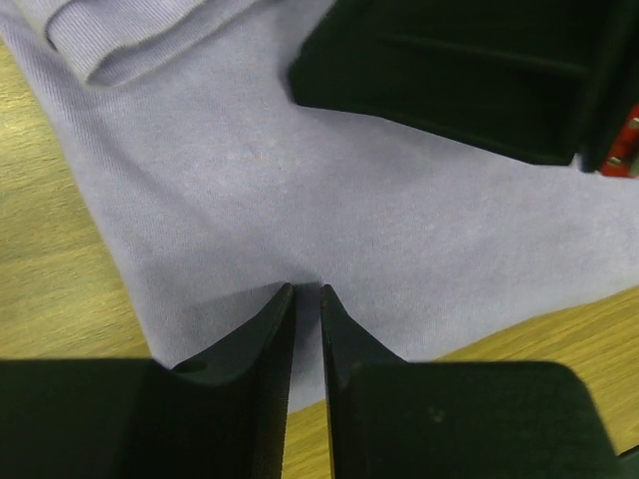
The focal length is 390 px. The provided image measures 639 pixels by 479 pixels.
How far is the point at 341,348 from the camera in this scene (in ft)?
0.281

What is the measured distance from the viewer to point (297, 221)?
5.46 inches

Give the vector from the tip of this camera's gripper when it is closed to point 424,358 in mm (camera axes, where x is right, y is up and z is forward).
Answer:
(51, -32, 22)

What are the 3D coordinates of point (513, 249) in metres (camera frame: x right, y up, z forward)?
(0.084, -0.003, 0.170)

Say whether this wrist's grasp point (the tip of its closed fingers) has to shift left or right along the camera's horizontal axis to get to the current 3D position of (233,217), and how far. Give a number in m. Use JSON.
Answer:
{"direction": "left", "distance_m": 0.023}

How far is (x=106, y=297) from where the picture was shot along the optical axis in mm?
135

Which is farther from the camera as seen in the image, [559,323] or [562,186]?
[559,323]

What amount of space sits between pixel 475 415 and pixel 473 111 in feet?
0.286

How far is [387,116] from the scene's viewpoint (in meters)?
0.108

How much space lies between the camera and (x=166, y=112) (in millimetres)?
116

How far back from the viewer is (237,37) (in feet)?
0.382

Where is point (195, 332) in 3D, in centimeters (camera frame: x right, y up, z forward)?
(-4.5, -3.1, 13.7)

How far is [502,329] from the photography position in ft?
0.641

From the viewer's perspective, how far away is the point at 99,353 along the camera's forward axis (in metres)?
0.140

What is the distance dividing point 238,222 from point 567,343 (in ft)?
0.633

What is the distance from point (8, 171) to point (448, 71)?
12.9 cm

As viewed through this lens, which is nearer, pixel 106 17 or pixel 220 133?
pixel 106 17

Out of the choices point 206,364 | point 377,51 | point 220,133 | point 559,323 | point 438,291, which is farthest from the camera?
point 559,323

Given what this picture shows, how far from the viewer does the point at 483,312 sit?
0.574 ft

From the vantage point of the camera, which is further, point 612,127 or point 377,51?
point 377,51

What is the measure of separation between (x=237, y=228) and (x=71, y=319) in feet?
0.217

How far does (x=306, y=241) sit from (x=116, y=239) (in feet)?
0.203

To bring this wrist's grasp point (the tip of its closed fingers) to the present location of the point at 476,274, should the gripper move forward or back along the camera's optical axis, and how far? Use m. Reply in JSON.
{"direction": "forward", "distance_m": 0.019}

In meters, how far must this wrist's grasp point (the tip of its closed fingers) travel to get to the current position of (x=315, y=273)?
0.009

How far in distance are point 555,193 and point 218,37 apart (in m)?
0.149

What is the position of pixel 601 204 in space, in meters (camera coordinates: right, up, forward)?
(0.128, 0.018, 0.178)

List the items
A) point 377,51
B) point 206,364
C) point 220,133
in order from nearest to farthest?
point 206,364
point 377,51
point 220,133
